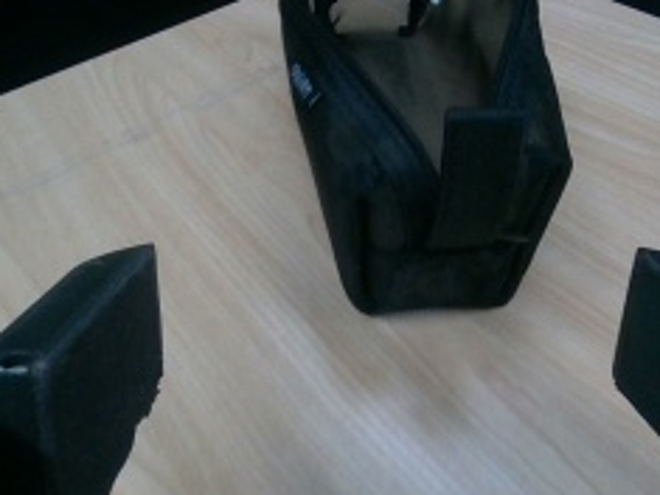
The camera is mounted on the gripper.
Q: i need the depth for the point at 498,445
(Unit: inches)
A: 6.9 in
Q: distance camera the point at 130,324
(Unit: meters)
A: 0.086 m
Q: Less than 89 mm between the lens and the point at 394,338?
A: no
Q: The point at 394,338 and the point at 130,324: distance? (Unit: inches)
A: 5.0 in
